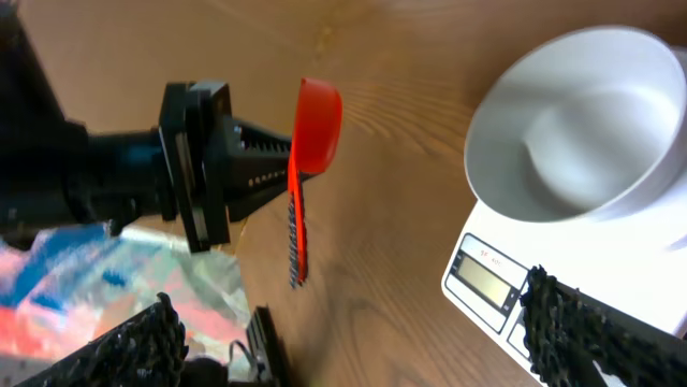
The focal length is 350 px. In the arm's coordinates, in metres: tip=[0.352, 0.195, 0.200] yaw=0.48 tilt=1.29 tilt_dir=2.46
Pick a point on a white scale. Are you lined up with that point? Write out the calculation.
White scale: at (618, 257)
Where the gripper would land, going straight down: below the image
Error right in the image ≈ 0.023 m
Error up in the image ≈ 0.064 m
Image right, in the arm's axes = (cos(yaw), sin(yaw)) = (cos(0.48), sin(0.48)) = (0.887, 0.462)
Image up, in the arm's axes = (-sin(yaw), cos(yaw)) = (-0.462, 0.887)
Move = error right * image right + error up * image up = 0.023 * (0.887, 0.462) + 0.064 * (-0.462, 0.887) = (-0.009, 0.067) m
New position = tip + move = (0.352, 0.195) + (-0.009, 0.067) = (0.343, 0.262) m
Length of the move = sqrt((-0.009)^2 + 0.067^2) = 0.068 m
Lined up (within 0.02 m)? 0.068 >= 0.02, so no
